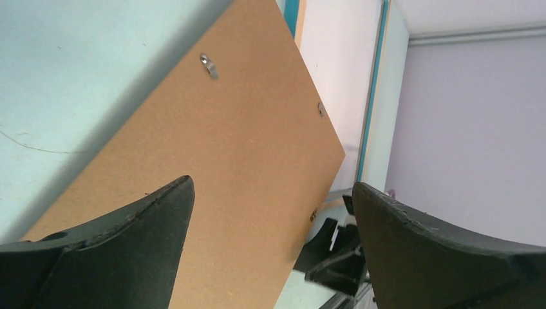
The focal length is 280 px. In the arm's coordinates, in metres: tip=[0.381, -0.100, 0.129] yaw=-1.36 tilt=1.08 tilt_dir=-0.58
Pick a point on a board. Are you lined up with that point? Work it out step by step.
Board: at (244, 141)
Where the gripper would land if it went straight down: (159, 161)
Gap right in the picture: about 0.096 m
Gap up in the picture: about 0.003 m
Picture right, in the arm's axes = (cos(yaw), sin(yaw)) = (cos(-1.36), sin(-1.36)) = (0.209, -0.978)
Picture up, in the arm's axes = (-sin(yaw), cos(yaw)) = (0.978, 0.209)
Move = gap right * picture right + gap up * picture up = 0.096 * (0.209, -0.978) + 0.003 * (0.978, 0.209) = (0.023, -0.093) m
Target = tip + move = (0.381, -0.100) + (0.023, -0.093) = (0.404, -0.193) m
Distance to move = sqrt(0.023^2 + (-0.093)^2) = 0.096 m
Lined up (within 0.02 m)? 0.096 >= 0.02, so no
